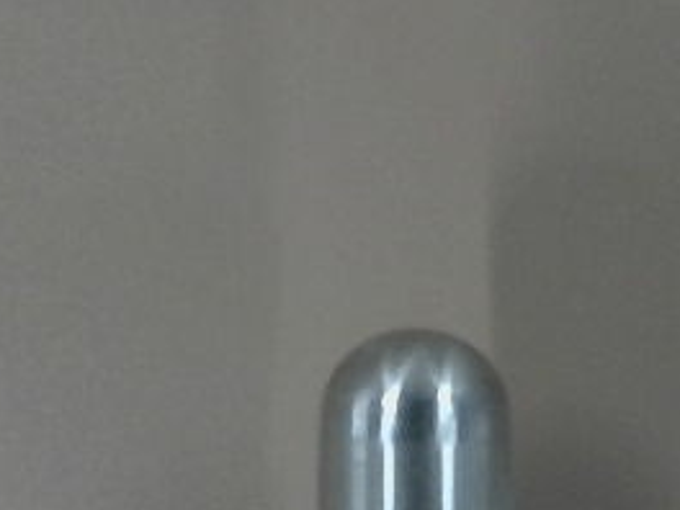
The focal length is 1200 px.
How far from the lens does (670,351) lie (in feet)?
0.637

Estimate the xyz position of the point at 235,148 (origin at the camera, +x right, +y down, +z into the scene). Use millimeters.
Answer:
(-17, -17, 194)

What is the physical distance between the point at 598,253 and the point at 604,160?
15mm

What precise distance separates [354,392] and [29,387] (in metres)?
0.073

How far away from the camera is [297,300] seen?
0.194m

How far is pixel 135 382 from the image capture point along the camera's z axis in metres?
0.197

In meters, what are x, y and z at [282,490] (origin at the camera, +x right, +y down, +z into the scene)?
(-0.009, 0.038, 0.196)

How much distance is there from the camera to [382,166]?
192 mm

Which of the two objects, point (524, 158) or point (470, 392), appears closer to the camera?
point (470, 392)

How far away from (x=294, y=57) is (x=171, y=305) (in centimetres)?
4.5

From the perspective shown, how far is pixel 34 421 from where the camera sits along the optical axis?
0.198m

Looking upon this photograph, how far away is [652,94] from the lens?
0.626ft

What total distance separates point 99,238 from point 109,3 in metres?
0.038

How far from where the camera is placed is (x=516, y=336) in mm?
194

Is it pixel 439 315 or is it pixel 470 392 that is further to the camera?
pixel 439 315

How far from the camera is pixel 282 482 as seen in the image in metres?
0.196

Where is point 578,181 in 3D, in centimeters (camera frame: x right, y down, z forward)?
(3.8, -1.2, 19.2)

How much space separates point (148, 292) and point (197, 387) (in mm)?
18

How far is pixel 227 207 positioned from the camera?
0.194 metres

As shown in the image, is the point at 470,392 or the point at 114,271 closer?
the point at 470,392
